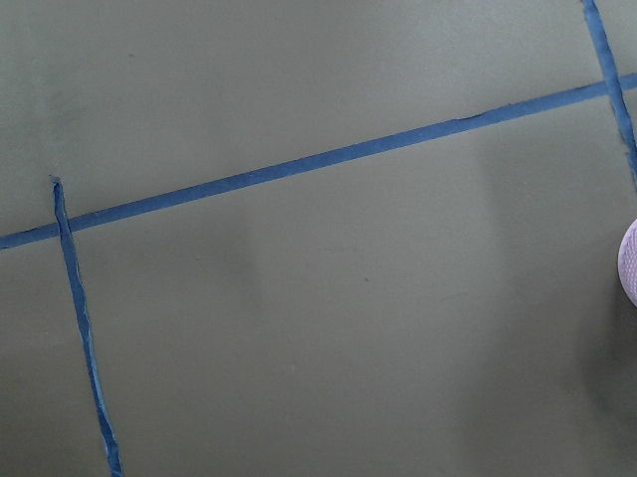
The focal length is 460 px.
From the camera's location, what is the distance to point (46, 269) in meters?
0.340

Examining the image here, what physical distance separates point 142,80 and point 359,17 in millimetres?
165

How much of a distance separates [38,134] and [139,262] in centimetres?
12.5

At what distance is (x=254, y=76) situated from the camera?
33.5 cm

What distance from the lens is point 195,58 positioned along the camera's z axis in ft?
1.111

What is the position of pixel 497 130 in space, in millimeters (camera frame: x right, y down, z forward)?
(124, -77, 322)

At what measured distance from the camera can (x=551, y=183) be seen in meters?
0.318

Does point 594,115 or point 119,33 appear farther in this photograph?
point 119,33

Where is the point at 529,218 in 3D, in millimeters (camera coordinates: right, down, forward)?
(144, -16, 318)

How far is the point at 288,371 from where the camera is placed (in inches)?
12.82

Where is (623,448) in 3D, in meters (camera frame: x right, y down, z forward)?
(0.204, 0.140, 0.308)

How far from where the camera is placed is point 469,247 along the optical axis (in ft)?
1.050

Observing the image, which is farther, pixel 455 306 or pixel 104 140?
pixel 104 140

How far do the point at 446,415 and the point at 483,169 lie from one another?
0.564 feet

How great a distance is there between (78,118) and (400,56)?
0.241m

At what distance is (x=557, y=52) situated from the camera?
32.1 cm

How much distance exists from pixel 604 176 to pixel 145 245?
32.5cm

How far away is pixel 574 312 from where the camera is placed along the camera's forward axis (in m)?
0.314

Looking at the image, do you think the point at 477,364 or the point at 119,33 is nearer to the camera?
the point at 477,364

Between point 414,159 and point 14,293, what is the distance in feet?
1.012

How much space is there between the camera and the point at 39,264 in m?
0.341
